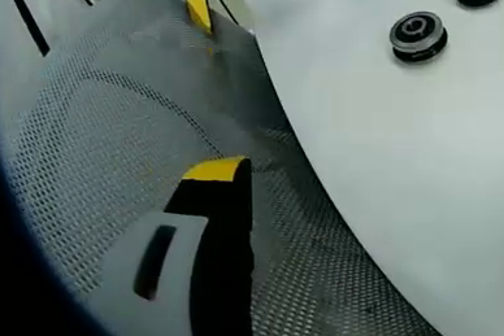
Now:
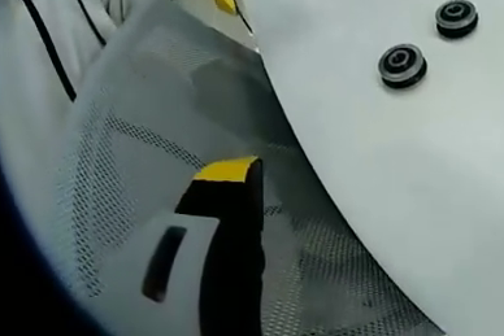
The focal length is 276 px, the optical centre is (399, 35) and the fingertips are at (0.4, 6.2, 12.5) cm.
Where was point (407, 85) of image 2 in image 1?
[422, 57]
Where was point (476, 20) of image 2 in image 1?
out of view
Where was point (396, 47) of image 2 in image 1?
[411, 15]
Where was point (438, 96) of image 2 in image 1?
[460, 69]
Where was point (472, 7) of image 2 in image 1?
out of view
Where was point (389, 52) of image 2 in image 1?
[402, 20]
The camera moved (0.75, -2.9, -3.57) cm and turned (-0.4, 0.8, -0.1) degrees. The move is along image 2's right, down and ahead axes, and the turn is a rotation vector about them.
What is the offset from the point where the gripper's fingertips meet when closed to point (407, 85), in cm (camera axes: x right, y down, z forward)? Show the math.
Match in image 1: (422, 57)
Lens distortion: small
Without the rotation = (422, 57) rotated by (0.4, -0.8, 0.1) degrees = (418, 55)
Shift in y = 55 - 85 = -30 px
Pixels from centre = 55 - 35 = 20 px
Depth = (focal length * move down - pixels from centre * move ahead) / shift = (276 * (-2.9) - 20 * (-3.57)) / (-30) = (-800.4 - (-71.4)) / (-30) = -729 / (-30) = 24.3 cm
Right of the camera = (x - centre x) * depth / focal length = (407 - 399) * 24.3 / 276 = 0.7 cm
Down from the camera = (y - centre y) * depth / focal length = (85 - 35) * 24.3 / 276 = 4.4 cm
From the fingertips = (right, down, depth) - fingertips = (0.7, 4.4, 24.3) - (0.4, 6.2, 12.5) = (0.3, -1.8, 11.8) cm
Would closing now pinch that exact spot? no
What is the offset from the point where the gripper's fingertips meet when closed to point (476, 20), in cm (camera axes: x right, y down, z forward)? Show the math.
Match in image 1: out of view, so can't triangulate
Depth ≈ 27.0 cm
Right of the camera ≈ 7.7 cm
Down from the camera ≈ -1.5 cm
From the fingertips = (right, down, depth) - fingertips = (7.7, -1.5, 27.0) - (0.4, 6.2, 12.5) = (7.3, -7.7, 14.5) cm
Would closing now pinch that exact spot? no
